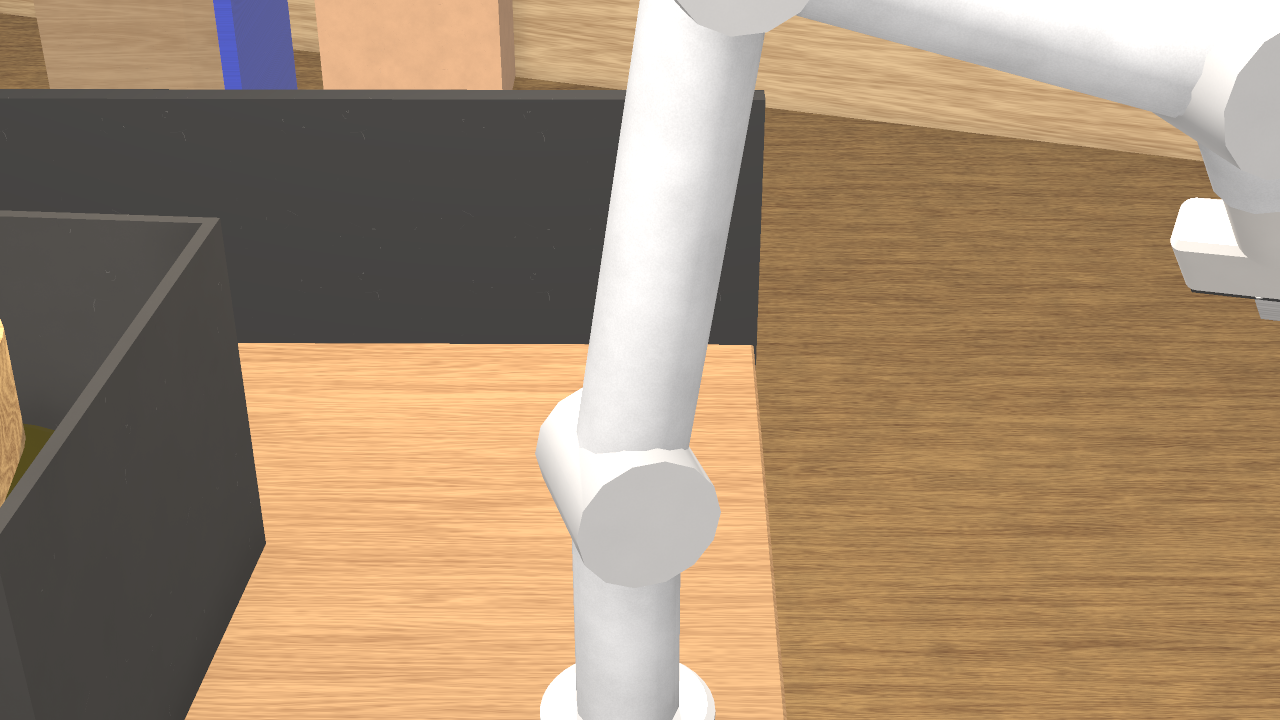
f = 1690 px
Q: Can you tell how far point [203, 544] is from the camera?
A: 0.92 m
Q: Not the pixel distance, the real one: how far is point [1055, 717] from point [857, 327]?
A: 1.06 m
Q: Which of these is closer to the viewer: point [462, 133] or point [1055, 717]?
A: point [462, 133]
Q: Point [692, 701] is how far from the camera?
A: 0.86 m
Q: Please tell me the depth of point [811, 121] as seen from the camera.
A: 3.98 m
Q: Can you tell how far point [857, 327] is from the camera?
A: 3.12 m
